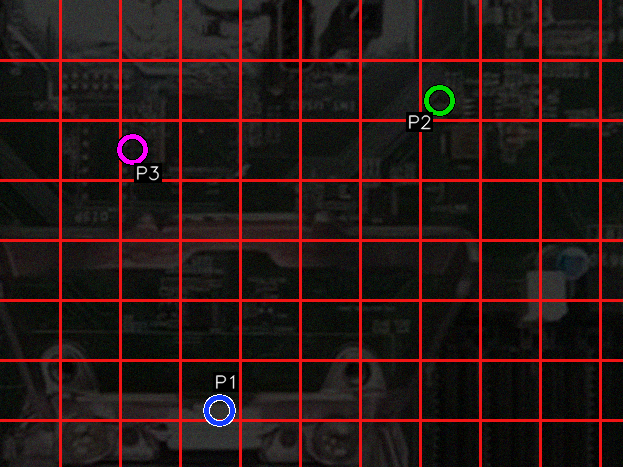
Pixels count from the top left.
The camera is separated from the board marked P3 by 167 millimetres.
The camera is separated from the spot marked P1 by 163 millimetres.
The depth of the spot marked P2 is 178 millimetres.
